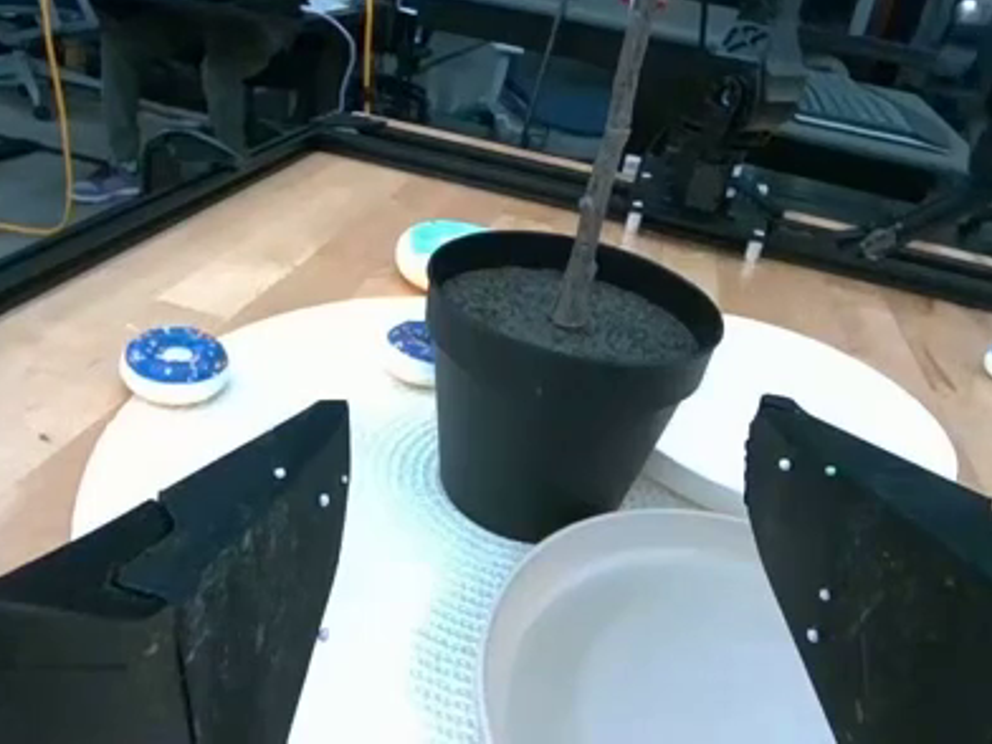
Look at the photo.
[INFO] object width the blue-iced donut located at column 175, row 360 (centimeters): 4.7
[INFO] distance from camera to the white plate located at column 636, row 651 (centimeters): 29.4
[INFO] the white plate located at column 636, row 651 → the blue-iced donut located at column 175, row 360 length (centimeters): 24.2
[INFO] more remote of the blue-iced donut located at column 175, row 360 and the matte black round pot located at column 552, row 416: blue-iced donut
